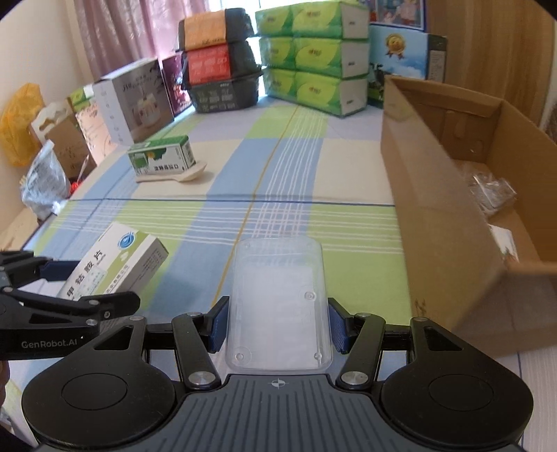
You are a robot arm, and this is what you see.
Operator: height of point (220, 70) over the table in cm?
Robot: 11.2 cm.
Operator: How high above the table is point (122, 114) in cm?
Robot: 9.2 cm.
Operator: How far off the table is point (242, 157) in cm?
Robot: 0.0 cm.
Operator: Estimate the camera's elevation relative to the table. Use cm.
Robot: 20.9 cm.
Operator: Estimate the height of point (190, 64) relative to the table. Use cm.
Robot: 14.3 cm.
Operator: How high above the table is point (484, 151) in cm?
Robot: 3.2 cm.
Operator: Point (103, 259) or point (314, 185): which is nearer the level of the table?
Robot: Point (314, 185).
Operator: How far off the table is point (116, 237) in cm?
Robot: 7.7 cm.
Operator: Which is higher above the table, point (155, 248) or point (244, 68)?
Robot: Point (244, 68).
